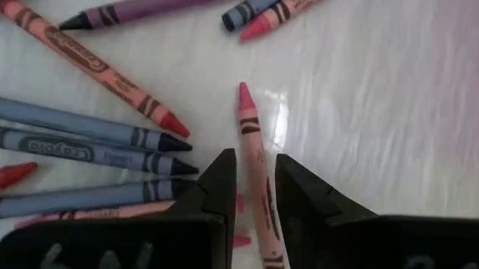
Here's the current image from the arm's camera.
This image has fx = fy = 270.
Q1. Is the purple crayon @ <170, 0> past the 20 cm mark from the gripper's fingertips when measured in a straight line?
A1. no

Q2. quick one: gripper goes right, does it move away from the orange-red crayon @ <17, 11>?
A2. yes

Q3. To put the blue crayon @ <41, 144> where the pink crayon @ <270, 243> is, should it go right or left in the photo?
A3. right

